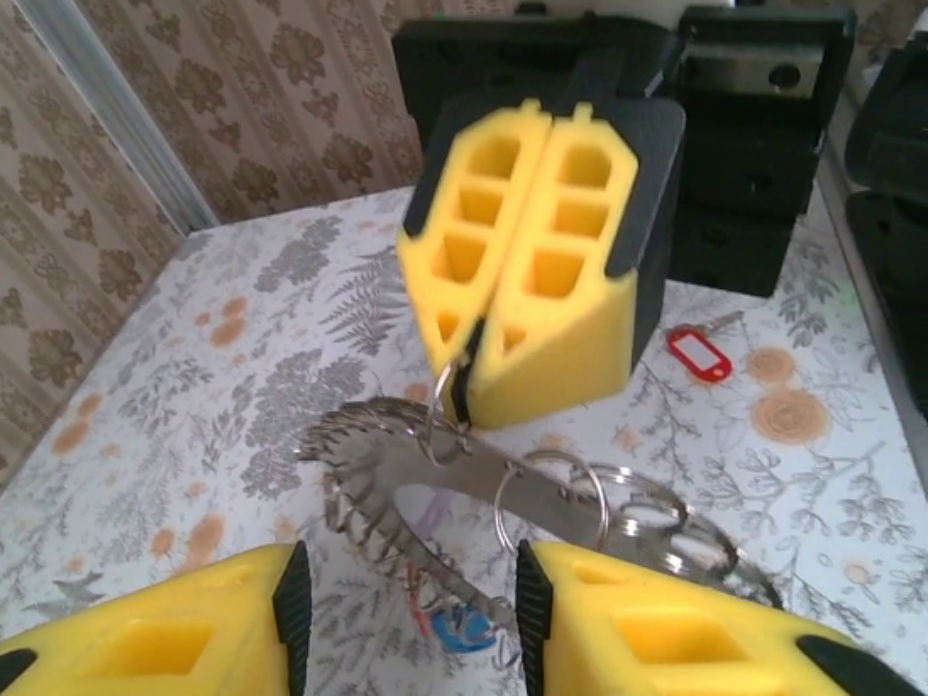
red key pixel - (700, 353)
